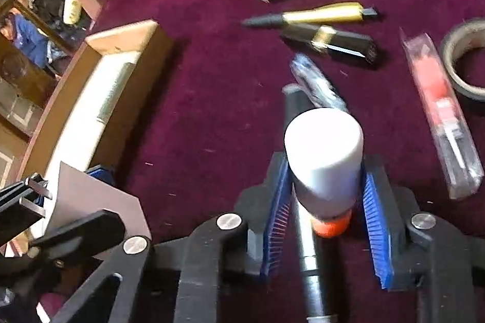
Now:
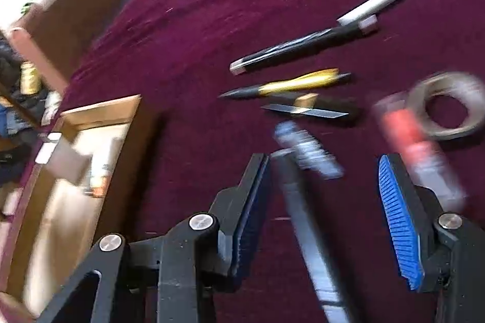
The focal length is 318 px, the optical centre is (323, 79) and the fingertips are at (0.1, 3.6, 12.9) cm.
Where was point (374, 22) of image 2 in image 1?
out of view
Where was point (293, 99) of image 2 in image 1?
[313, 32]
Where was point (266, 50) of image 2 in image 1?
out of view
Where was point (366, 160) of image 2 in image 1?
[383, 108]
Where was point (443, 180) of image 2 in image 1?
[460, 151]
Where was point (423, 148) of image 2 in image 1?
[447, 106]
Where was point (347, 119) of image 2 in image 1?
[369, 60]
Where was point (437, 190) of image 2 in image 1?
[454, 162]
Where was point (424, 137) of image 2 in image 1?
[450, 93]
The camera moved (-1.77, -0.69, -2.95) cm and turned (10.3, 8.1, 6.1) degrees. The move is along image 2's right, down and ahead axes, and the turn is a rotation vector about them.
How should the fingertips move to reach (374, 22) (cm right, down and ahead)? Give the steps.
In image 1: out of view, so can't triangulate
Depth by eye ≈ 29.5 cm
Right of the camera = (x − centre x) × depth ÷ focal length = (374 − 323) × 29.5 ÷ 318 = 4.7 cm
Down from the camera = (y − centre y) × depth ÷ focal length = (22 − 79) × 29.5 ÷ 318 = -5.3 cm
From the fingertips = (right, down, depth) − fingertips = (4.7, -5.3, 29.5) − (0.1, 3.6, 12.9) = (4.6, -8.9, 16.6) cm
Would closing now pinch that exact spot? no
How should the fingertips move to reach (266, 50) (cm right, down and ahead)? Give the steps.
In image 1: out of view, so can't triangulate
Depth by eye ≈ 31.7 cm
Right of the camera = (x − centre x) × depth ÷ focal length = (266 − 323) × 31.7 ÷ 318 = -5.7 cm
Down from the camera = (y − centre y) × depth ÷ focal length = (50 − 79) × 31.7 ÷ 318 = -2.9 cm
From the fingertips = (right, down, depth) − fingertips = (-5.7, -2.9, 31.7) − (0.1, 3.6, 12.9) = (-5.8, -6.5, 18.8) cm
Would closing now pinch that exact spot? no
